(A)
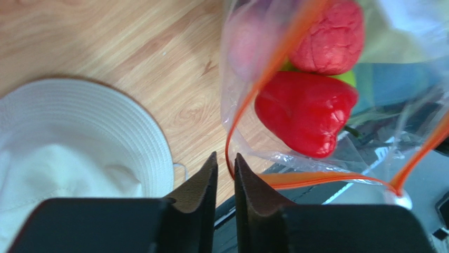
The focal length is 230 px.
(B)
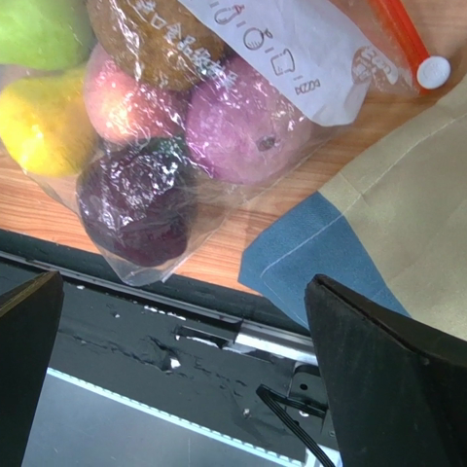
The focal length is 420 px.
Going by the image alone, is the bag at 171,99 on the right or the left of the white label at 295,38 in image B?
left
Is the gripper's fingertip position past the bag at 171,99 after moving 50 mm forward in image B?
nope
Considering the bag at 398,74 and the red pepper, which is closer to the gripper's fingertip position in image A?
the red pepper
